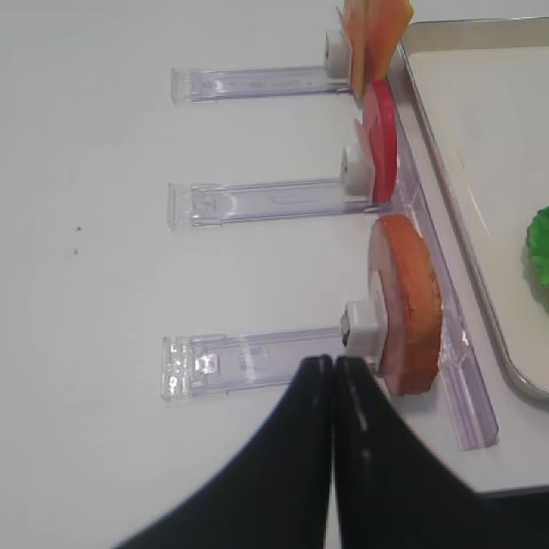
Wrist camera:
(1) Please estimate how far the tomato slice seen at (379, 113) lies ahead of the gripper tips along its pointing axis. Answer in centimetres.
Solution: 27.1 cm.
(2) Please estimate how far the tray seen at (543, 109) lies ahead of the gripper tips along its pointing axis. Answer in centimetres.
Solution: 39.3 cm.
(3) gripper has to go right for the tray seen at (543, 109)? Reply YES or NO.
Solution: YES.
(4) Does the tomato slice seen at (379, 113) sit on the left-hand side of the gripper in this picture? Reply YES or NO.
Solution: NO.
